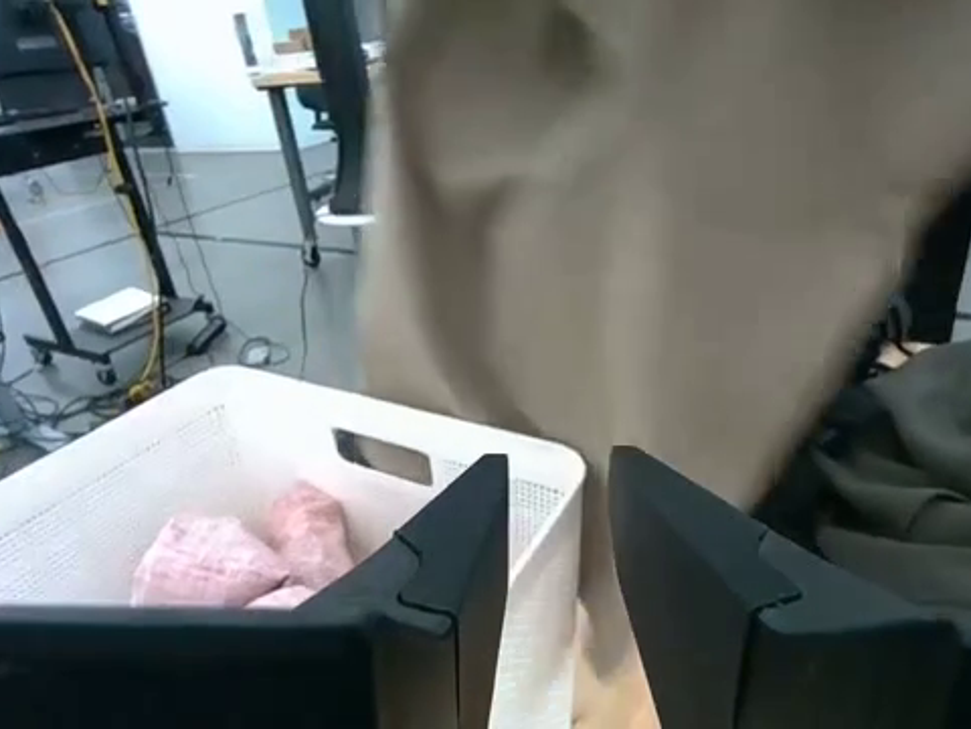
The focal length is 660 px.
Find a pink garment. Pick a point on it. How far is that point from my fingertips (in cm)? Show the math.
Where the fingertips would meet: pixel (565, 486), depth ≈ 11.0 cm
Pink garment: pixel (209, 565), depth ≈ 33.3 cm
Ahead = object depth - fingertip depth = 33.3 - 11.0 = 22.3 cm
Right of the fingertips ≈ -16.1 cm
Down from the fingertips ≈ 8.0 cm
Straight-line distance = √(ahead² + right² + down²) = √(22.3² + (-16.1)² + 8.0²) = 28.6 cm
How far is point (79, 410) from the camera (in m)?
2.486
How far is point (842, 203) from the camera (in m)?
0.261
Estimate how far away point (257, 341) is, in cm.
289.7
